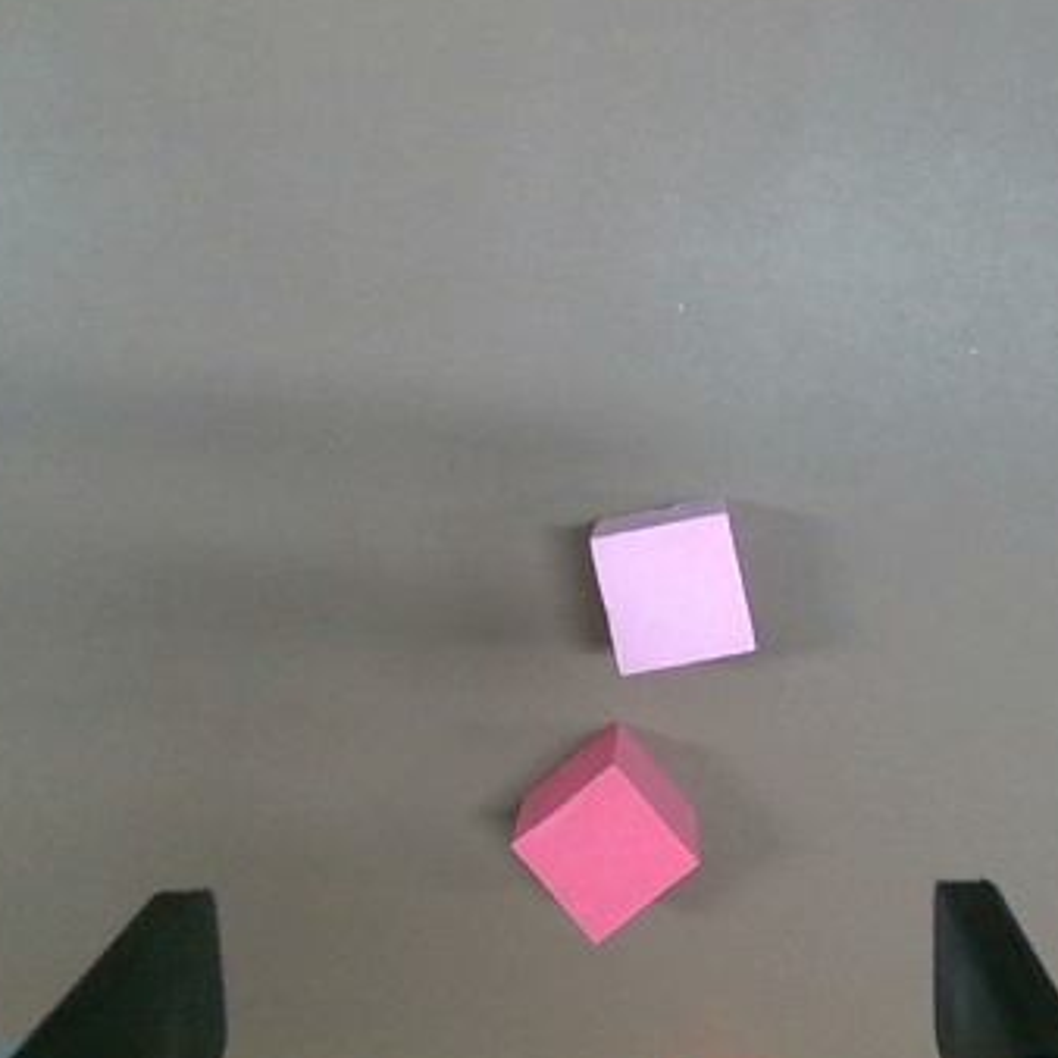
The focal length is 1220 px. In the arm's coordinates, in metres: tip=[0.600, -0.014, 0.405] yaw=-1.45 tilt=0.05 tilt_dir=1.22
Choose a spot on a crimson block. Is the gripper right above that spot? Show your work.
Crimson block: pixel (605, 834)
Going straight down, the gripper lands at: (667, 524)
Gap right in the picture ≈ -0.028 m
Gap up in the picture ≈ -0.135 m
Picture right, in the arm's axes = (cos(yaw), sin(yaw)) = (cos(-1.45), sin(-1.45)) = (0.121, -0.993)
Picture up, in the arm's axes = (-sin(yaw), cos(yaw)) = (0.993, 0.121)
Move = gap right × picture right + gap up × picture up = -0.028 × (0.121, -0.993) + (-0.135) × (0.993, 0.121) = (-0.137, 0.011) m
Goal = tip + move = (0.600, -0.014) + (-0.137, 0.011) = (0.463, -0.003) m
Distance to move = √((-0.137)² + 0.011²) = 0.137 m
Lined up (within 0.02 m)? 0.137 ≥ 0.02, so no
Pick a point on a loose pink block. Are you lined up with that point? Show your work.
Loose pink block: pixel (671, 590)
Going straight down, the gripper lands at: (667, 524)
Gap right in the picture ≈ 0.002 m
Gap up in the picture ≈ -0.028 m
Picture right, in the arm's axes = (cos(yaw), sin(yaw)) = (cos(-1.45), sin(-1.45)) = (0.121, -0.993)
Picture up, in the arm's axes = (-sin(yaw), cos(yaw)) = (0.993, 0.121)
Move = gap right × picture right + gap up × picture up = 0.002 × (0.121, -0.993) + (-0.028) × (0.993, 0.121) = (-0.028, -0.005) m
Goal = tip + move = (0.600, -0.014) + (-0.028, -0.005) = (0.572, -0.019) m
Distance to move = √((-0.028)² + (-0.005)²) = 0.028 m
Lined up (within 0.02 m)? 0.028 ≥ 0.02, so no
